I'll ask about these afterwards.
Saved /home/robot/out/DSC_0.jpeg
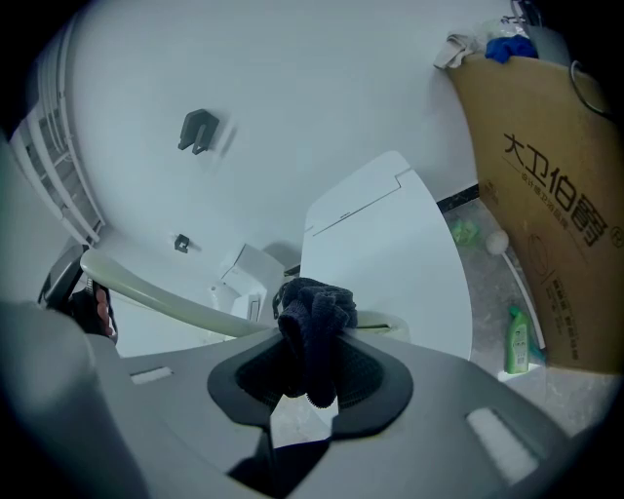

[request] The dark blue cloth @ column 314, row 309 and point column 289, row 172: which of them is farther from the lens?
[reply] point column 289, row 172
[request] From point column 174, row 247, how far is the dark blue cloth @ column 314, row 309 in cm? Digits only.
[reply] 170.3
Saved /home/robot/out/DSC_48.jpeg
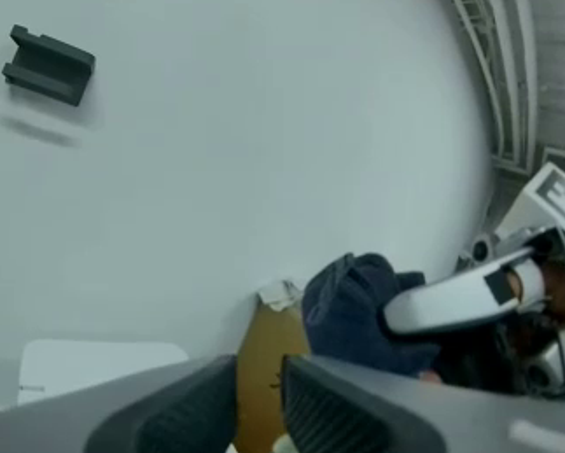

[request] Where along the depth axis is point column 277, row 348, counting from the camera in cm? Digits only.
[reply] 86.7
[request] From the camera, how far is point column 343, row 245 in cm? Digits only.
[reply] 119.3
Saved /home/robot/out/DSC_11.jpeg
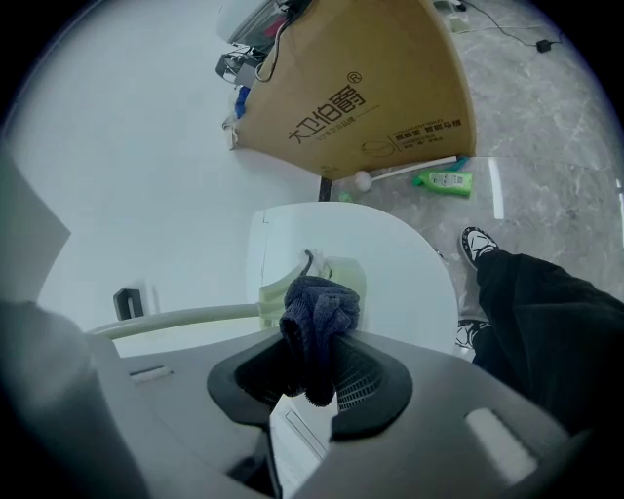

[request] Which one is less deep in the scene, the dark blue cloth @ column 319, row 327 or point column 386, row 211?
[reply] dark blue cloth @ column 319, row 327
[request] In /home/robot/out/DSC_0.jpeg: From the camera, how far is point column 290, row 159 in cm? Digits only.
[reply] 56.1
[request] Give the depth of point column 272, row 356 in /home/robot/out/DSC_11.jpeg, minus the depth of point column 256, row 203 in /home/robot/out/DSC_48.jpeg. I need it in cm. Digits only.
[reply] -75.5
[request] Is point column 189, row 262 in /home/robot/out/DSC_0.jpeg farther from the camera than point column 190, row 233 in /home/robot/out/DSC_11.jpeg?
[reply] yes
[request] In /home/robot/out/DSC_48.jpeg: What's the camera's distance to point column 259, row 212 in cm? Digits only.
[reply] 84.7
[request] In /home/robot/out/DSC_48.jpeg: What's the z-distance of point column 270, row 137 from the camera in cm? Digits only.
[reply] 78.1
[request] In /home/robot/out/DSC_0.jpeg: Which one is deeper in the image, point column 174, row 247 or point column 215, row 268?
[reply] point column 215, row 268
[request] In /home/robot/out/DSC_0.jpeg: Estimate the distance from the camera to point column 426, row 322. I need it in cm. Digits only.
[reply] 17.3
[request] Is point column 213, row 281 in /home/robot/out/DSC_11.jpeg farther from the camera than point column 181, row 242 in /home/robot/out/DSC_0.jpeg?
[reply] no
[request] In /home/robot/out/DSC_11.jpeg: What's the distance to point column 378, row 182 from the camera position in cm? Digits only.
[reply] 67.1
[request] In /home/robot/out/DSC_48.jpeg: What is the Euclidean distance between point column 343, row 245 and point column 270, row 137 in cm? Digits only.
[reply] 63.3
